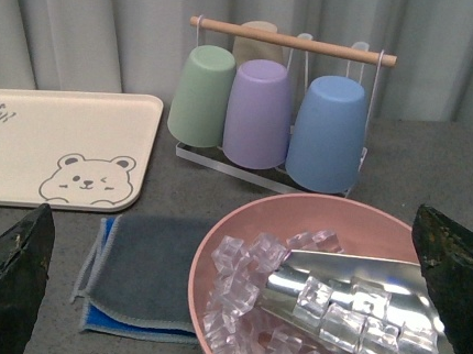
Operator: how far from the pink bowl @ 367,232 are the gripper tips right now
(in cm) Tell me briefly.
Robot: Around 31.9 cm to the pink bowl @ 367,232.
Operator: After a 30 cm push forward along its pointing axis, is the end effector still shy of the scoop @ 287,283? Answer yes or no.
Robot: No.
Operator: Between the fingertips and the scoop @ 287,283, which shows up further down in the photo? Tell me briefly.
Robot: The scoop @ 287,283 is further down in the photo.
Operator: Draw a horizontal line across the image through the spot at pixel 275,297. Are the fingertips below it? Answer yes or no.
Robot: No.
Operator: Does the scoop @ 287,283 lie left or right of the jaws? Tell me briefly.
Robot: Right, I think.
